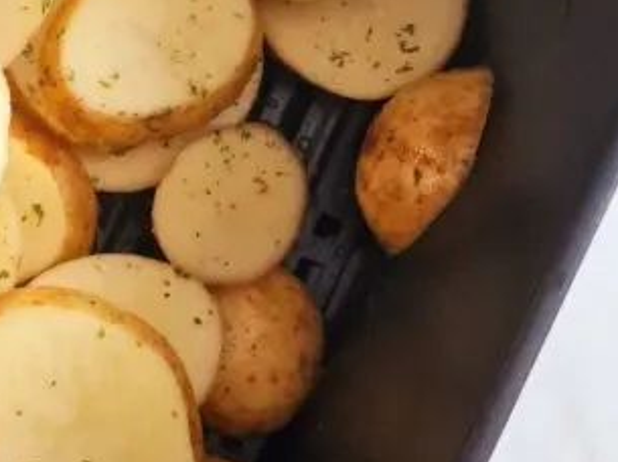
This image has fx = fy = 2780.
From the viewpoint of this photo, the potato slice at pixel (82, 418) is 54.1cm away.
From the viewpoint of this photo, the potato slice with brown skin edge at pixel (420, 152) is 54.0cm away.
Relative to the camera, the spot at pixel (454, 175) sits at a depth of 53.6cm.
